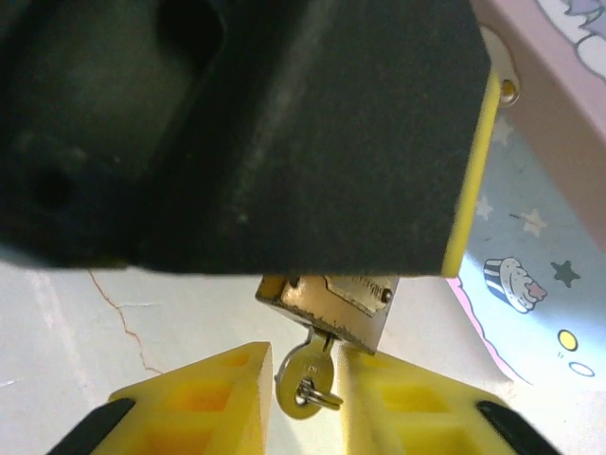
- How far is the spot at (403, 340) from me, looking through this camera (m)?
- 0.129 m
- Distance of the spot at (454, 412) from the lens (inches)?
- 2.4 in
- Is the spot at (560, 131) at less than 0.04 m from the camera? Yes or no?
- no
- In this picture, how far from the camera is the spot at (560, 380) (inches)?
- 4.2 in
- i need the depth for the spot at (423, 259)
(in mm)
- 43 mm
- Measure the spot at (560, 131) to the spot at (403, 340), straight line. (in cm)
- 8.1 cm
